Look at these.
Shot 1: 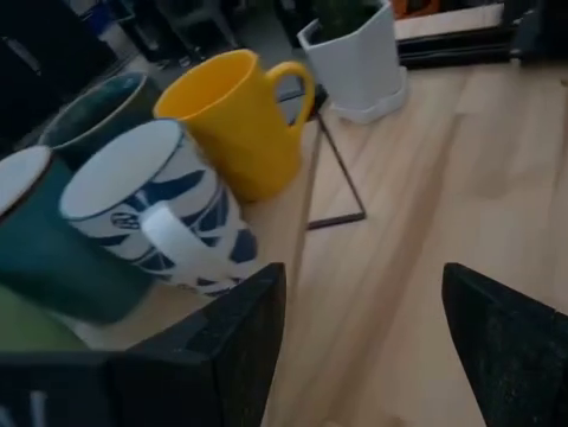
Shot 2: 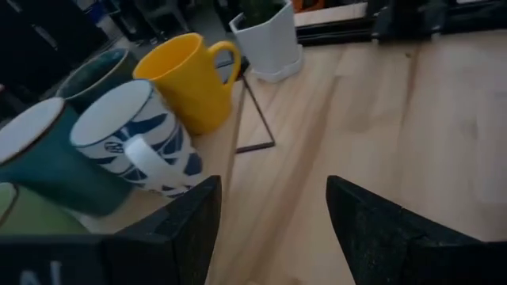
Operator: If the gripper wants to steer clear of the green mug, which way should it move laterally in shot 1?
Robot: right
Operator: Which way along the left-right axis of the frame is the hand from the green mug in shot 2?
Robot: right
